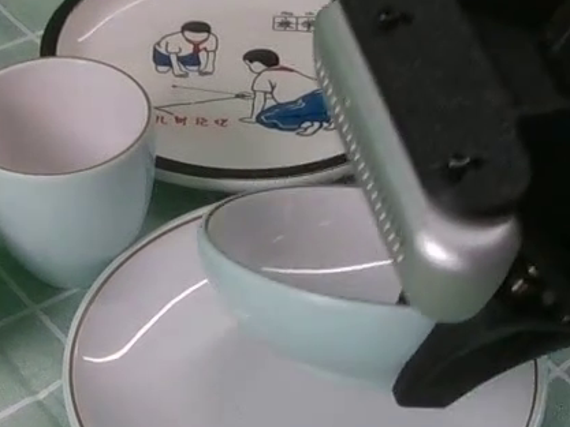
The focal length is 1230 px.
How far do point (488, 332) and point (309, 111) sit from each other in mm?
265

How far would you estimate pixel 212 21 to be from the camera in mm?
646

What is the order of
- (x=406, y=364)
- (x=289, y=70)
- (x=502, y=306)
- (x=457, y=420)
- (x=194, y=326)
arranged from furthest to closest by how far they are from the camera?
1. (x=289, y=70)
2. (x=194, y=326)
3. (x=457, y=420)
4. (x=406, y=364)
5. (x=502, y=306)

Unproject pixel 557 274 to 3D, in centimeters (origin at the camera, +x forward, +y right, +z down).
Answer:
(32.0, 7.1, 1.6)

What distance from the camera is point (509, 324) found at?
1.125 feet

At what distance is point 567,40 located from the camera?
1.009ft

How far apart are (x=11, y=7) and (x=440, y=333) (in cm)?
37.9

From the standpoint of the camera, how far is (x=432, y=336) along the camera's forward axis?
0.370 metres

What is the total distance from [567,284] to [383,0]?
8.9 cm

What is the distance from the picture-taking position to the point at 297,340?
0.406 metres

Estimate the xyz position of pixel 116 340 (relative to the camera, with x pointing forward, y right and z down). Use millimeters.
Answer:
(477, -64, 49)

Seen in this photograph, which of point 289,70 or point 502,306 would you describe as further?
point 289,70

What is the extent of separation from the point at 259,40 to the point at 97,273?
17.9 cm

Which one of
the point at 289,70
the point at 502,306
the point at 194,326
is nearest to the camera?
the point at 502,306

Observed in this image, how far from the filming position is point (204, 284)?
0.504m

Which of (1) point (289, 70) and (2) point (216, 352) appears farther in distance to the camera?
(1) point (289, 70)

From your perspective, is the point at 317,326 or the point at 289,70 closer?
the point at 317,326

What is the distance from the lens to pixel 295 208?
438 millimetres

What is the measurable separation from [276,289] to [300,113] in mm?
212

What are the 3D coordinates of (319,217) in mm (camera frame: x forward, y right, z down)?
(440, 12, 1)

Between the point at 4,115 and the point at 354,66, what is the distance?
24.7 centimetres

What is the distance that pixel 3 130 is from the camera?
1.628ft

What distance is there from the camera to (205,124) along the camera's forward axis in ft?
1.922
